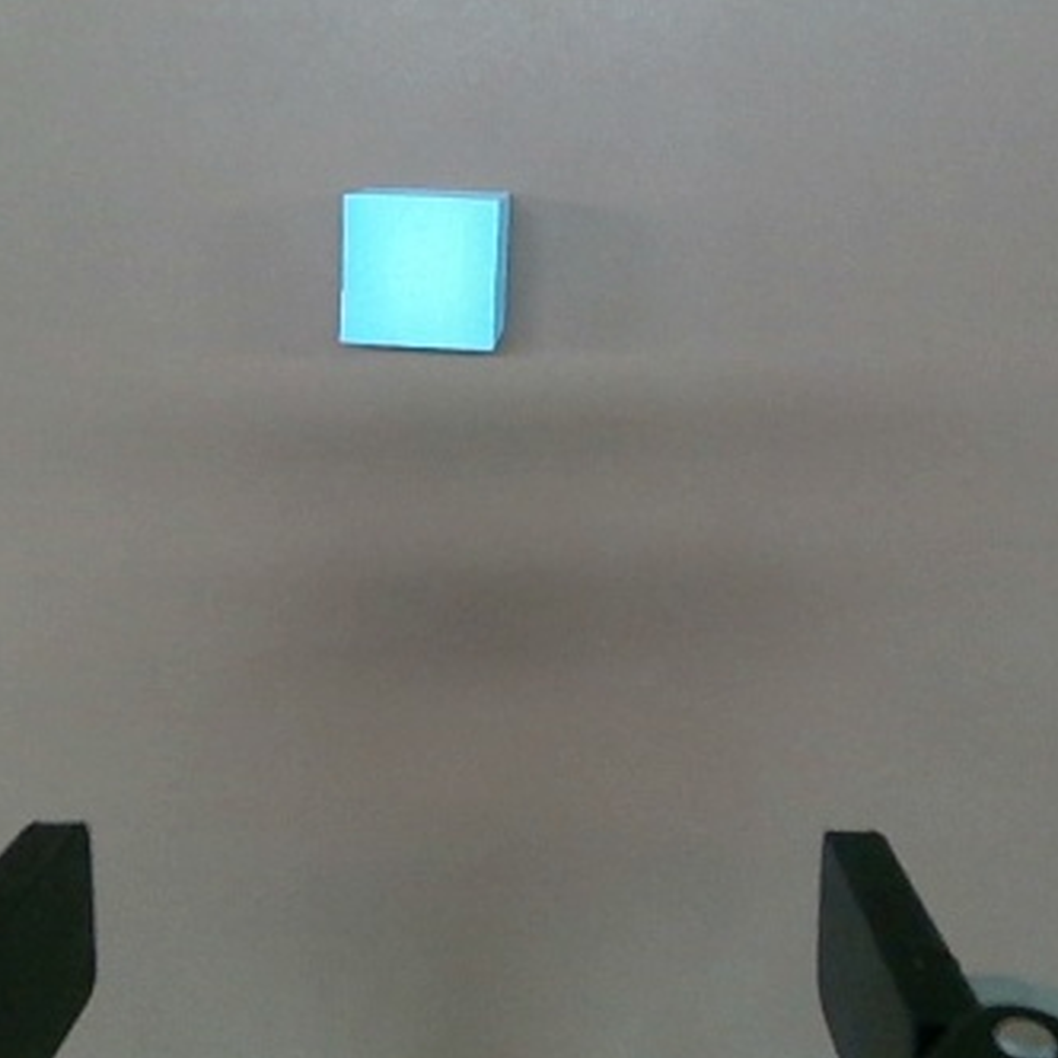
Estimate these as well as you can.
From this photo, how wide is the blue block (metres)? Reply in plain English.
Something like 0.063 meters.
